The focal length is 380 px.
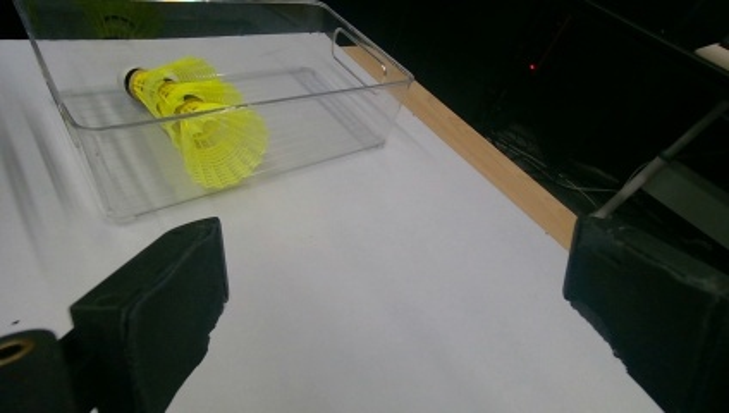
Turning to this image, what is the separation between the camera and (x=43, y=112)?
0.949 feet

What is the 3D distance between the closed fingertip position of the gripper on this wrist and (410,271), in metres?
0.183

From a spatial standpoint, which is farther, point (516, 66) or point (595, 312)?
point (516, 66)

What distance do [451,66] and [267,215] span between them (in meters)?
1.419

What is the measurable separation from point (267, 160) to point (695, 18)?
5.402 feet

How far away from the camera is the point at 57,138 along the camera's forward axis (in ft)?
0.907

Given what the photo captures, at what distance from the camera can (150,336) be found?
5.9cm

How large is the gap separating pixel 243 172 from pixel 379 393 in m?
0.182

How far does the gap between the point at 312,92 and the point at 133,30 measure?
174 millimetres

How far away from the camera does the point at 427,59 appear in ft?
5.076

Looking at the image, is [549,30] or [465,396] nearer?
[465,396]

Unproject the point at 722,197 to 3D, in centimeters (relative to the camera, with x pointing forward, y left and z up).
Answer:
(128.5, -124.2, 3.2)

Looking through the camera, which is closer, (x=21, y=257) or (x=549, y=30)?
(x=21, y=257)

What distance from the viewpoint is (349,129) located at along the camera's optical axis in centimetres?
33.0

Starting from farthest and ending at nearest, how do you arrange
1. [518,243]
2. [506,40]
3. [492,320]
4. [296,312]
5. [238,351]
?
[506,40]
[518,243]
[492,320]
[296,312]
[238,351]

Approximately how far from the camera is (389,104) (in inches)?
13.20

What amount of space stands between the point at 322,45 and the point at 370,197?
221mm

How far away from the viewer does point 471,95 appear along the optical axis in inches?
60.22

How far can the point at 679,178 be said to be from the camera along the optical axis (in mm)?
1326

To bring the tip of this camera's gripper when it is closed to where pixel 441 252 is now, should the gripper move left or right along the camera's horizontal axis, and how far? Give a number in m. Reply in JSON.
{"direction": "right", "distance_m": 0.055}

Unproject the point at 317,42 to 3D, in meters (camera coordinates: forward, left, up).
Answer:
(0.439, 0.055, 0.193)

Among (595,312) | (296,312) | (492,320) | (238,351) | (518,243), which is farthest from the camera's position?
(518,243)

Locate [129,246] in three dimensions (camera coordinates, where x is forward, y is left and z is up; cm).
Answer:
(23.6, 14.9, -2.6)

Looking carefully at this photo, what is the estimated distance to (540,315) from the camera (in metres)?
0.294

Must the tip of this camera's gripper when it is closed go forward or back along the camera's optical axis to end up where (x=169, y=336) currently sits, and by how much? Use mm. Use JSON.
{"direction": "back", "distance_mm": 48}

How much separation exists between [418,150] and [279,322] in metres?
0.241

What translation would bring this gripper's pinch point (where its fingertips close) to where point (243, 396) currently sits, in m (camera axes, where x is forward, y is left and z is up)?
(0.086, 0.073, -0.095)
